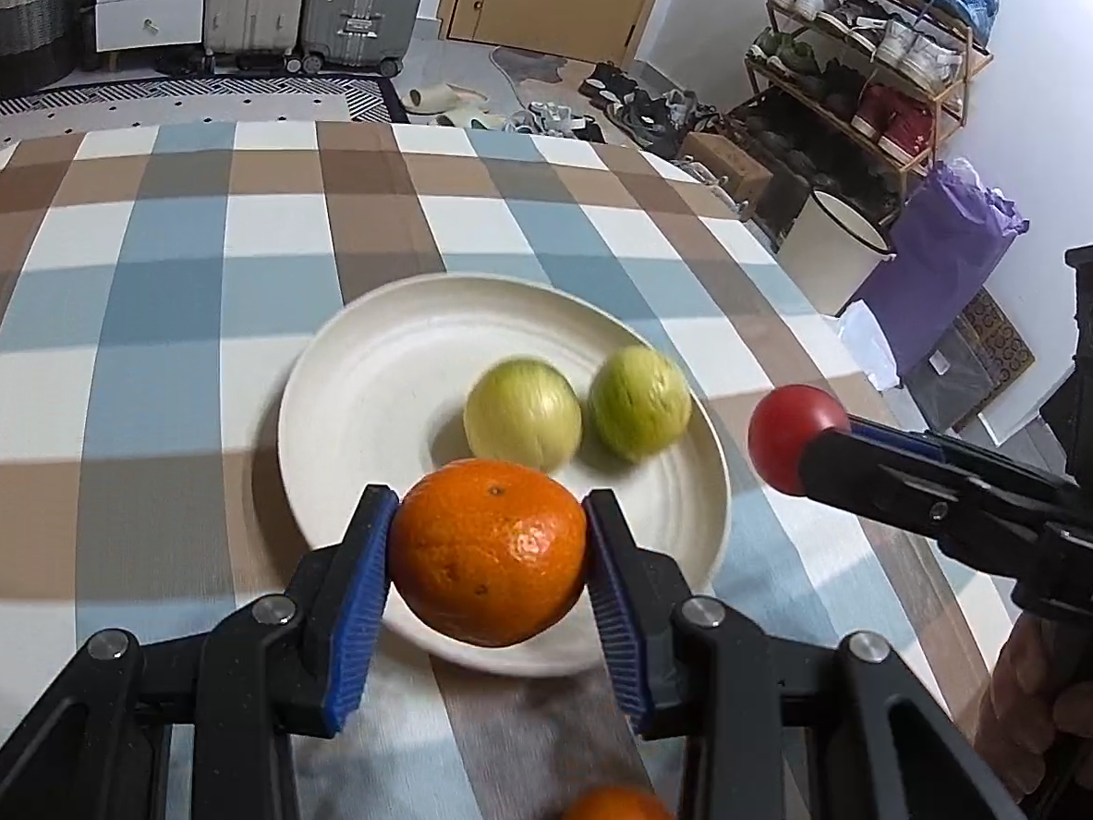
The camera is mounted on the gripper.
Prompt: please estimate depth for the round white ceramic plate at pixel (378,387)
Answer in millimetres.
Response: approx. 255 mm

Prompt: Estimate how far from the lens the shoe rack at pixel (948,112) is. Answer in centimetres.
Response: approx. 103.1 cm

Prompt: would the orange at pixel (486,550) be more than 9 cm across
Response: no

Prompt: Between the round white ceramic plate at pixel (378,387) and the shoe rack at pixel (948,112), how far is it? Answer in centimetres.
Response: approx. 162.2 cm

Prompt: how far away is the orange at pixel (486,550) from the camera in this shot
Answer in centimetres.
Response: approx. 9.7 cm

